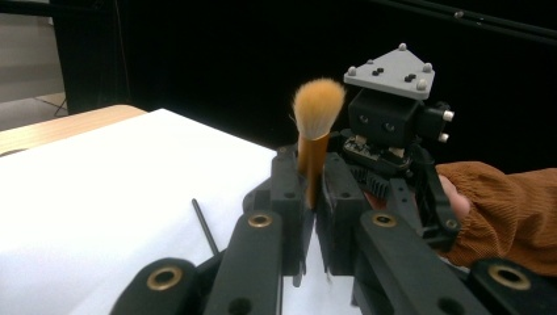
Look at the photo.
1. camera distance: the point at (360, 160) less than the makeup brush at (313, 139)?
No.
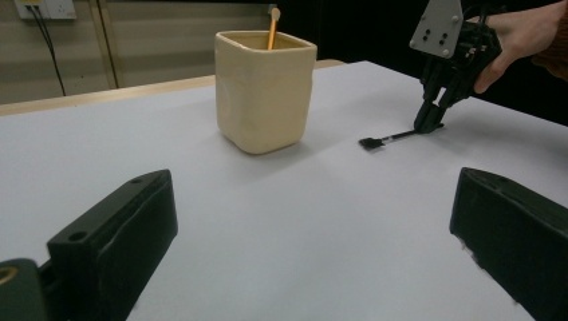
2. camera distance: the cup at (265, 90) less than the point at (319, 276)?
No.
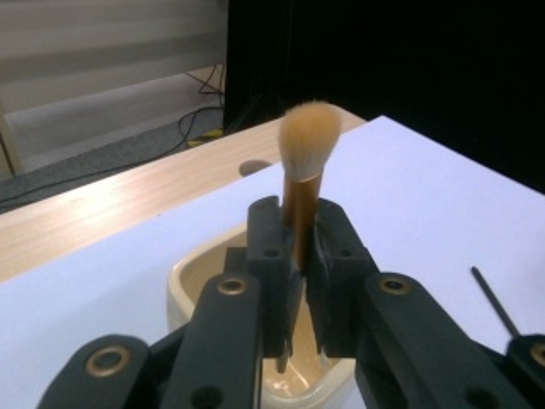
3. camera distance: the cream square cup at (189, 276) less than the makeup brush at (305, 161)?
No.
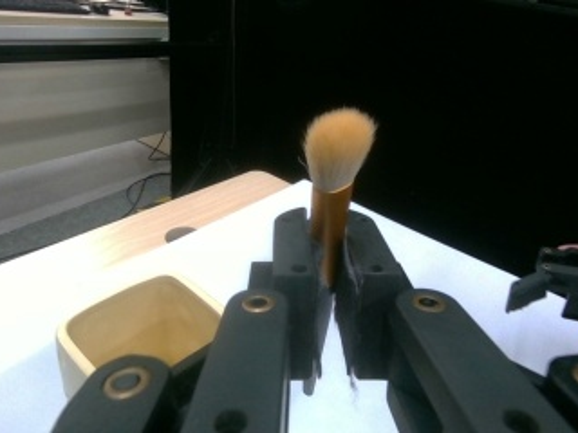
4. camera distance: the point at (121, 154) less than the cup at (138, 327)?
No.
